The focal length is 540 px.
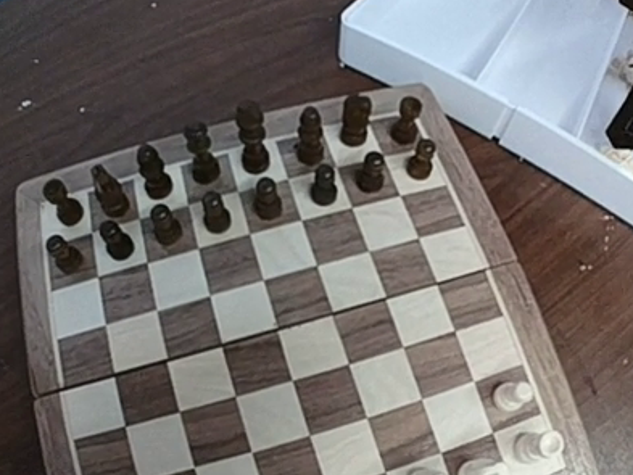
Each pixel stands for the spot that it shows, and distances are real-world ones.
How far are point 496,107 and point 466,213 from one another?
0.279 feet

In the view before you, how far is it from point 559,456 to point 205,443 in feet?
0.619

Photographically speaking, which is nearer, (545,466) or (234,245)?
(545,466)

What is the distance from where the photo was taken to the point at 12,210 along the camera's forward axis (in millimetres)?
343

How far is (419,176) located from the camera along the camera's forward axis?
326 mm

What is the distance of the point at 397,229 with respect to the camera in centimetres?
31.2

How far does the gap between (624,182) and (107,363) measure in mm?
341

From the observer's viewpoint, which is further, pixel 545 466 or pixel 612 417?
pixel 612 417

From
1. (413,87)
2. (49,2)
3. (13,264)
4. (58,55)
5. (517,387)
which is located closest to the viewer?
(517,387)

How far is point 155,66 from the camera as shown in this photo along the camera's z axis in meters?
0.401

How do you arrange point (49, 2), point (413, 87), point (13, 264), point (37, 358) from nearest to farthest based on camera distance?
point (37, 358), point (13, 264), point (413, 87), point (49, 2)

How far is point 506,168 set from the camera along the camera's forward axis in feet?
1.198

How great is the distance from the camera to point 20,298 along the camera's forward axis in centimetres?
31.4

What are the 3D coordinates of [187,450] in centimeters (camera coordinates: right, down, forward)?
(-6.6, 10.6, 25.4)

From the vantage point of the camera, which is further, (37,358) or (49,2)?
(49,2)

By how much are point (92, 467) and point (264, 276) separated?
0.459 feet

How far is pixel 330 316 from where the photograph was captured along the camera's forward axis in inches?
11.34

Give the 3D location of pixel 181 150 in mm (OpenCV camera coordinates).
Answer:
(-86, -56, 335)

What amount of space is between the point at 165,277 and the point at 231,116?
13.8 centimetres

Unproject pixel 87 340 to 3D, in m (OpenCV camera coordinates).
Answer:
(-0.127, 0.055, 0.278)

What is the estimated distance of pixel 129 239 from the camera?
300mm

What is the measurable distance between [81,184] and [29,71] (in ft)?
0.533

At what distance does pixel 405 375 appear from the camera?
274mm
